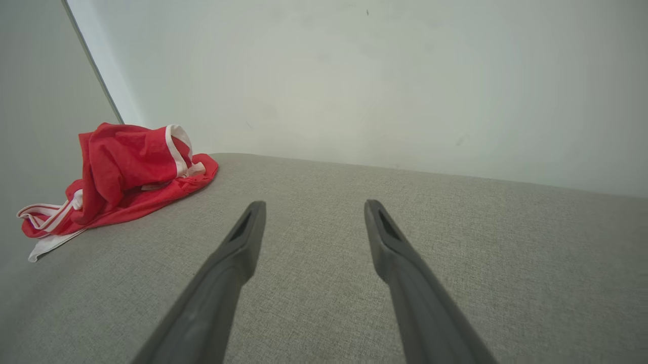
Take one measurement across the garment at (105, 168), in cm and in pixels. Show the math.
Physical size ≈ 13.8 cm
Endpoints: (89, 133), (130, 220)
Size in the image = sqrt((130 - 89)^2 + (220 - 133)^2) = 96 px
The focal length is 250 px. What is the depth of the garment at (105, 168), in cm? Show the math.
Depth = focal length * physical size / size in the image = 250 * 13.8 / 96 = 35.9 cm
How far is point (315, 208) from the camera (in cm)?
30.6
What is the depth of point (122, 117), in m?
0.929
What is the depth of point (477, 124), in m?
0.435
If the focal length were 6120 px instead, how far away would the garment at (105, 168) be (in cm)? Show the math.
Depth = focal length * physical size / size in the image = 6120 * 13.8 / 96 = 879.8 cm
